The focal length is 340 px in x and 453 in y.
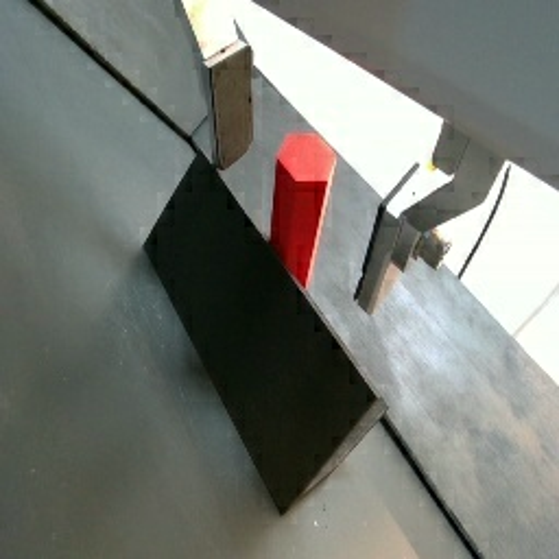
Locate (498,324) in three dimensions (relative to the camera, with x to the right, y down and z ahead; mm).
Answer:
(269, 38, 403)

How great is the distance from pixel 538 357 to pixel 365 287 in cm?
41.3

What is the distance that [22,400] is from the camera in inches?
3.08

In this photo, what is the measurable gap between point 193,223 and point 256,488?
0.092m

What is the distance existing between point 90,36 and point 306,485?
0.398 meters

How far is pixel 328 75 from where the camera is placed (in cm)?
62.1

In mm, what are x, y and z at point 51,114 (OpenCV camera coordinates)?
(-126, -71, 192)

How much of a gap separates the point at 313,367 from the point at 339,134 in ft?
1.891

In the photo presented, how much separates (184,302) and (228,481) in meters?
0.067

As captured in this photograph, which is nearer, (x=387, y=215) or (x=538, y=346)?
(x=387, y=215)

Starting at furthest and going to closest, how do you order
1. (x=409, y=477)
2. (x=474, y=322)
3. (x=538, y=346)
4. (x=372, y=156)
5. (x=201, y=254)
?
(x=372, y=156)
(x=538, y=346)
(x=474, y=322)
(x=409, y=477)
(x=201, y=254)

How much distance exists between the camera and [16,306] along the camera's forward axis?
0.305 ft

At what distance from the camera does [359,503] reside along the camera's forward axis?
0.180 m

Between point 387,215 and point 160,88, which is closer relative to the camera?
point 387,215

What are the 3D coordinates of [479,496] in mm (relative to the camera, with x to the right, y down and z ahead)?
(184, 144, 301)

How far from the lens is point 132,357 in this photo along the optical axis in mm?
117

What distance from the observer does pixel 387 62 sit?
0.095m

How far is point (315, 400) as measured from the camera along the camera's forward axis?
0.125m

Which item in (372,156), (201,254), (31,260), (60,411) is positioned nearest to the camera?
(60,411)

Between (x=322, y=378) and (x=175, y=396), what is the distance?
5.3 centimetres

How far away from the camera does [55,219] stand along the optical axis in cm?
13.3

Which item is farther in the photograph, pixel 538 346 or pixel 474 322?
pixel 538 346

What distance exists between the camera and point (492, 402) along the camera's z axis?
348 millimetres
